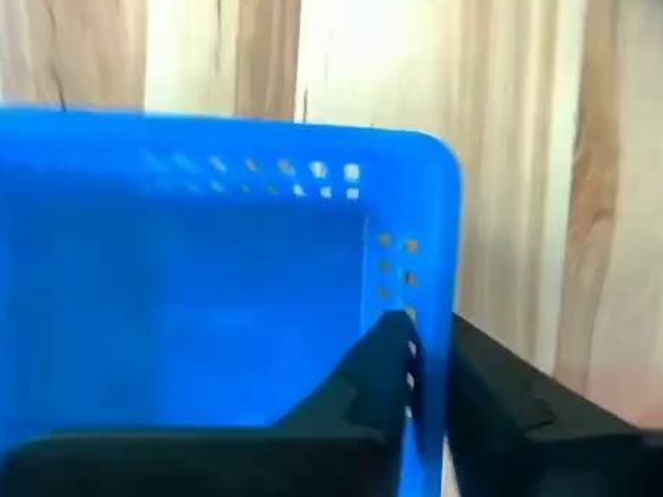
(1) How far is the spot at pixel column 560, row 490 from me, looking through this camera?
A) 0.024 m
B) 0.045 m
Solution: B)
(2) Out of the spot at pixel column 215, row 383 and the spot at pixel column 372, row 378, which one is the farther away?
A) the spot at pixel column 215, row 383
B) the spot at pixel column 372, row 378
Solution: A)
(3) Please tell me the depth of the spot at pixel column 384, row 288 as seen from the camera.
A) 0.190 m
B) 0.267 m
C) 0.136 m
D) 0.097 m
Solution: C)
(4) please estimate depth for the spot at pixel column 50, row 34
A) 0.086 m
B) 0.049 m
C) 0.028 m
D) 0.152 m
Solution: D)
